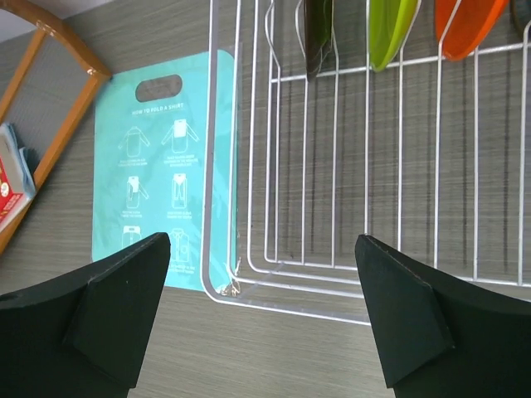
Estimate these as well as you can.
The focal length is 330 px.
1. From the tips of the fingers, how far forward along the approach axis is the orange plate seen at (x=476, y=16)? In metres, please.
0.147
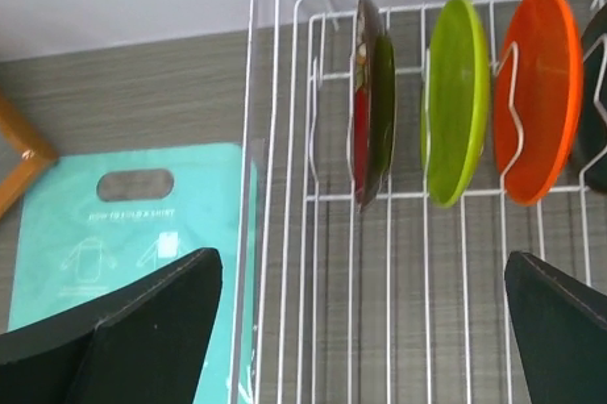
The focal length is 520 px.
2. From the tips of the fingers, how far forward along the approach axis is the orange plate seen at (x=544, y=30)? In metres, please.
0.222
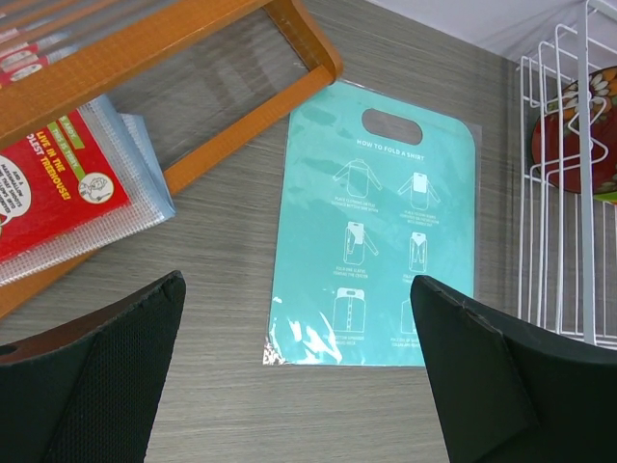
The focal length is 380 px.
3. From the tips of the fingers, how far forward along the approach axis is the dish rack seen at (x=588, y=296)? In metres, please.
0.104
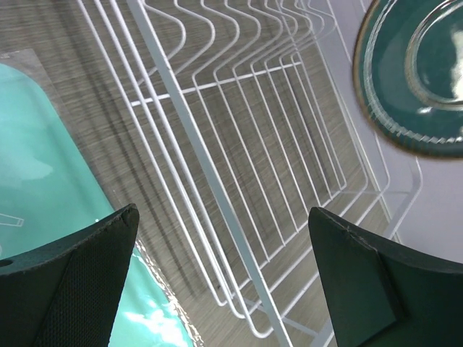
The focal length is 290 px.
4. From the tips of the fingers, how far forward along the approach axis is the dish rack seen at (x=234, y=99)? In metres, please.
0.206
